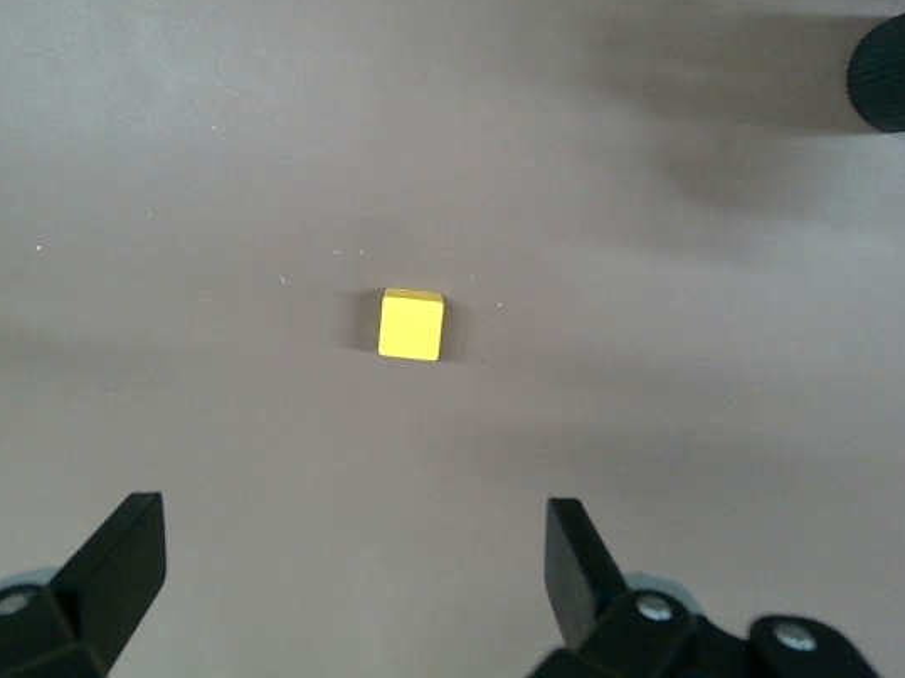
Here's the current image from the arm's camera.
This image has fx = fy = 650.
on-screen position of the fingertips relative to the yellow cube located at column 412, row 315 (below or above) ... below
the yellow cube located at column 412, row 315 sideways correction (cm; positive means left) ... -2
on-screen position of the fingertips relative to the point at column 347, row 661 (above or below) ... above
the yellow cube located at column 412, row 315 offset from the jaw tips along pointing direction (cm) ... 37
